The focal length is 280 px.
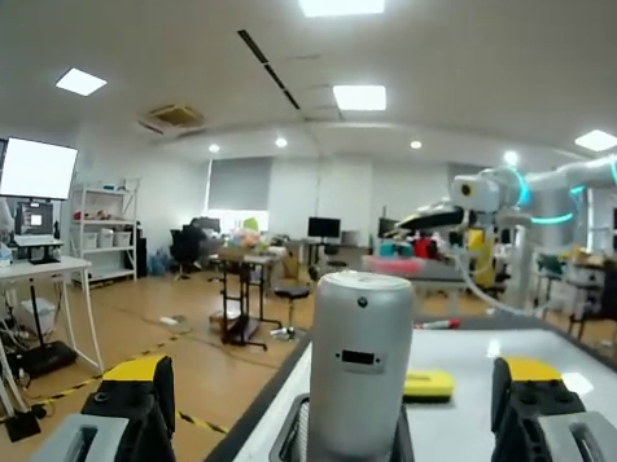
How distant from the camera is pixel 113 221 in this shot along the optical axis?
3.572 metres

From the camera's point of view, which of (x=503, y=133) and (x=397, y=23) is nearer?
(x=397, y=23)

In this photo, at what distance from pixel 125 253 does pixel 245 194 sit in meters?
2.592

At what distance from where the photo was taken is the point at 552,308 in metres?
2.519

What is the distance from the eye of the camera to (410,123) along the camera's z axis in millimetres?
3593

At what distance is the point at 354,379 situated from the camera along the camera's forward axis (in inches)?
4.19

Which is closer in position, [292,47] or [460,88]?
[292,47]

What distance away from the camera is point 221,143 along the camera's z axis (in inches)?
182.35

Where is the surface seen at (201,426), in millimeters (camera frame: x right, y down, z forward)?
(-580, 983, 1067)

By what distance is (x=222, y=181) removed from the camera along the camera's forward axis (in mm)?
5433

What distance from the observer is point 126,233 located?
3.859m

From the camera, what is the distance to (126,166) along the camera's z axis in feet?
13.004

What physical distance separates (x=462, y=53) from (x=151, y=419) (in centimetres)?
280.8

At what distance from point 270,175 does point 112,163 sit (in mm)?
3033

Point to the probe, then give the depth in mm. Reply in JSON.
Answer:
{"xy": [359, 364], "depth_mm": 106}

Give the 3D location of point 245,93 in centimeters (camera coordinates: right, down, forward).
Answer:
(-81.8, -171.5, 308.0)

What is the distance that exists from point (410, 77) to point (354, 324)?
3.045 meters
